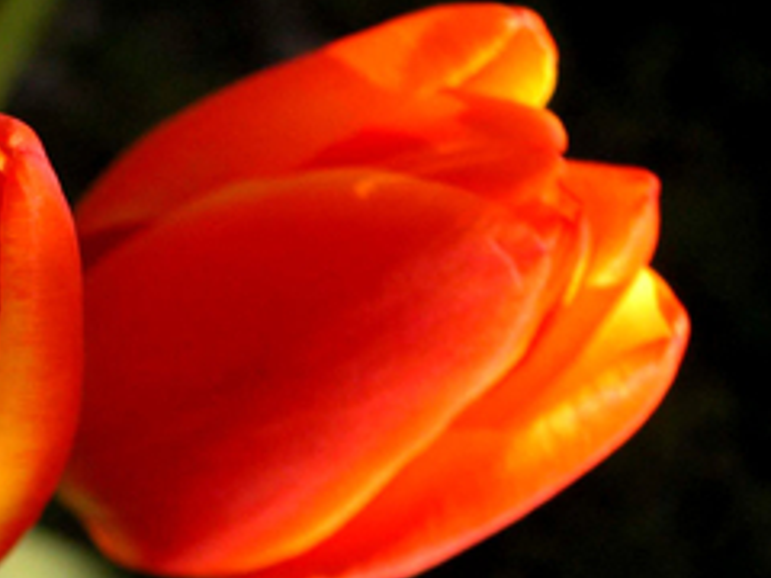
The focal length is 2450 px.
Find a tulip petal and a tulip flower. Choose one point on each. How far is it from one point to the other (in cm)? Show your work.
Tulip petal: at (290, 358), depth: about 22.3 cm
Tulip flower: at (364, 316), depth: about 22.0 cm
Difference across the image: about 0.7 cm
Depth difference = 22.3 - 22.0 = 0.3 cm
Total distance = sqrt(difference across the image^2 + depth difference^2) = sqrt(0.7^2 + 0.3^2) = 0.8 cm
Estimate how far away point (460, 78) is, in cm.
23.5
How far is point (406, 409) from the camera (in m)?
0.22
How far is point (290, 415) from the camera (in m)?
0.22
